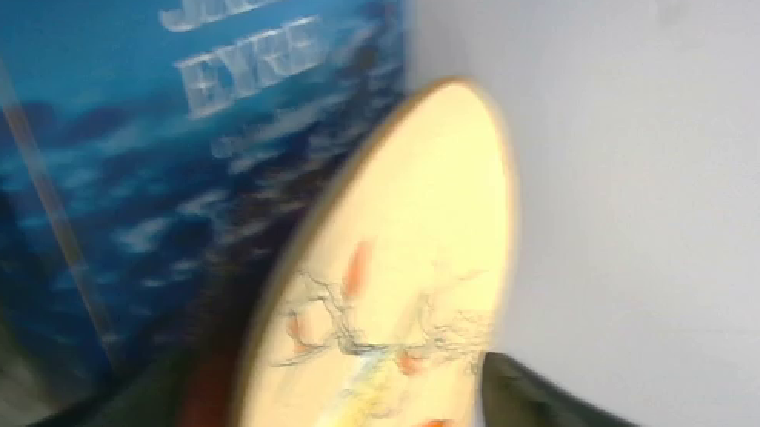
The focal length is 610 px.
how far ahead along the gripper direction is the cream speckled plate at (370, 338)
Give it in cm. About 4.6 cm, forward only.
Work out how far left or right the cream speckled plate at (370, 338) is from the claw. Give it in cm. Looks like 1.1 cm right.
